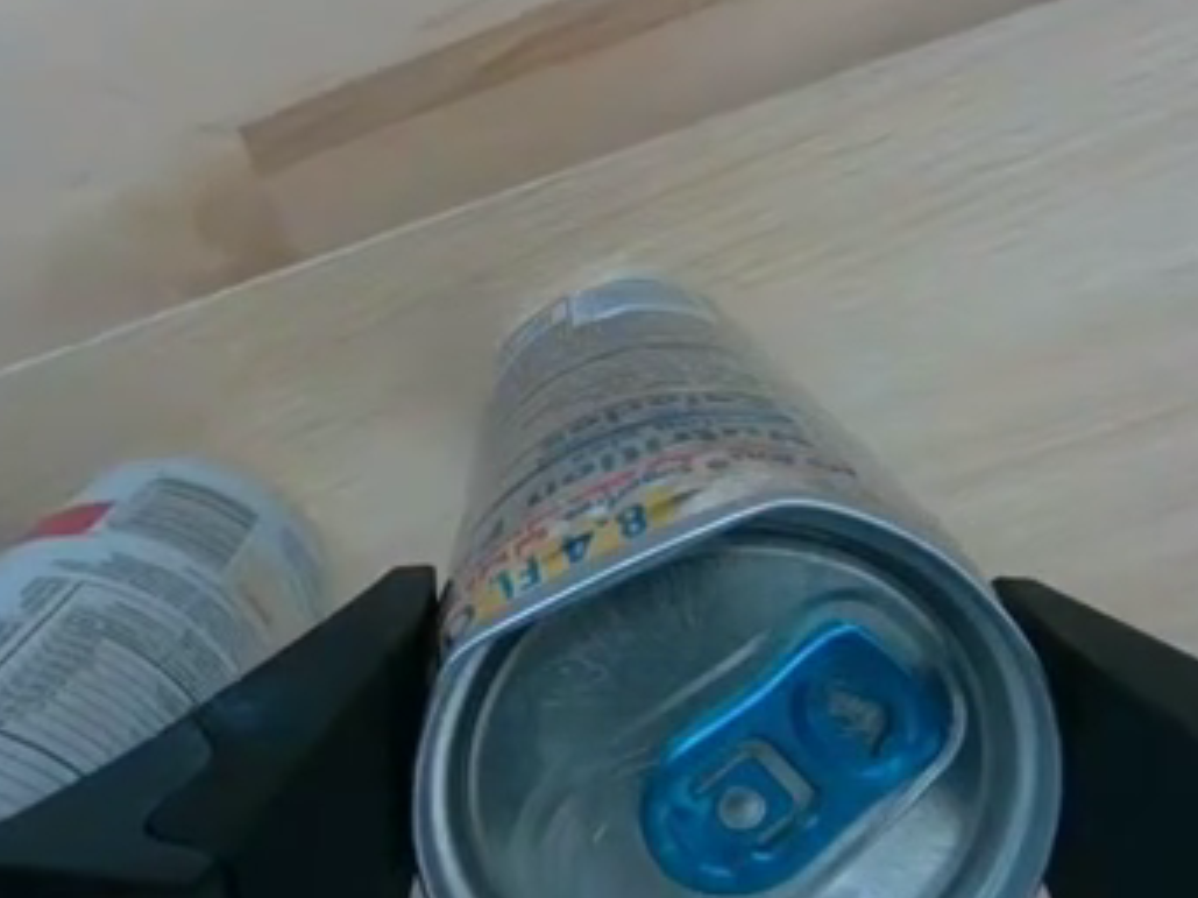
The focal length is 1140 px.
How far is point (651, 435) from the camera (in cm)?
10.5
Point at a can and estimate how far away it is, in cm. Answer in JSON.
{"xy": [738, 759], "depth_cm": 8.6}
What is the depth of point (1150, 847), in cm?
7.9
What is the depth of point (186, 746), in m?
0.07
